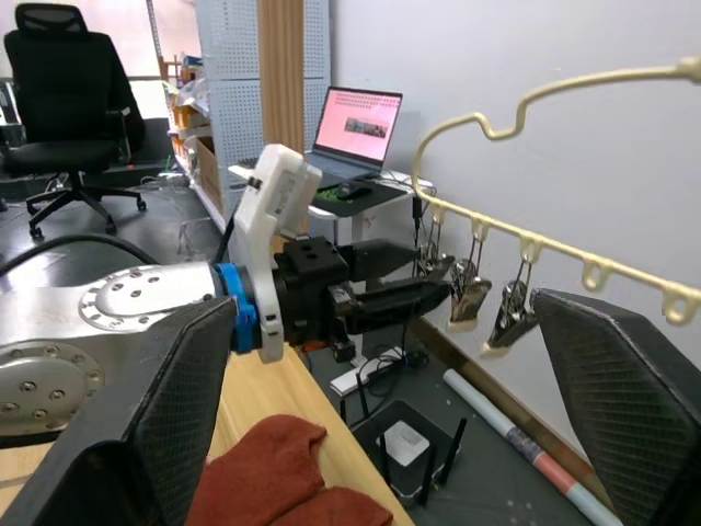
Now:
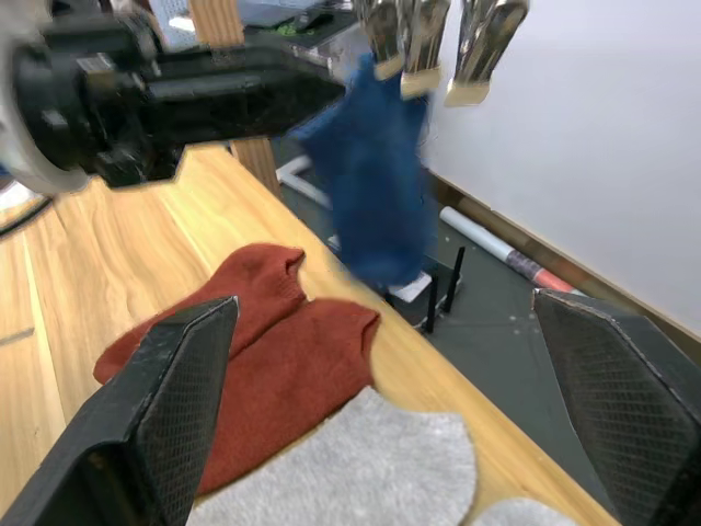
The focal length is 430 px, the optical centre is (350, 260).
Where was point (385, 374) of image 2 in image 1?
out of view
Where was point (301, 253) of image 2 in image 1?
[323, 432]
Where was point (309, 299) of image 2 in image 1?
[326, 486]
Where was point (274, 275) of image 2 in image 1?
[296, 453]
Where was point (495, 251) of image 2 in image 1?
[496, 424]
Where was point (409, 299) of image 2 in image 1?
[404, 463]
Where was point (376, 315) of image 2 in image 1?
[389, 515]
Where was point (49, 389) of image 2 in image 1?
out of view
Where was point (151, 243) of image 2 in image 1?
hidden
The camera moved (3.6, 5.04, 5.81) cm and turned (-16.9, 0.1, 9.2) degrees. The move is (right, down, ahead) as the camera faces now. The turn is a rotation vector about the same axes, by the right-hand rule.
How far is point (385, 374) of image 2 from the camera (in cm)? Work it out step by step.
Same point in image 1: out of view, so can't triangulate
Depth by eye ≈ 30.7 cm
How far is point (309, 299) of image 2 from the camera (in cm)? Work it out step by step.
Same point in image 1: (326, 486)
Lens distortion: small
Corrected for the turn = (326, 486) rotated by (16.9, -0.1, -9.2) degrees = (351, 344)
Disparity in y = 344 − 299 = 45 px
Pixels from centre = 344 − 260 = 84 px
Depth = (focal length × move down − pixels from centre × move ahead) / disparity = (430 × 5.04 − 84 × 5.81) / 45 = (2167.2 − 488.04) / 45 = 1679.16 / 45 = 37.3 cm
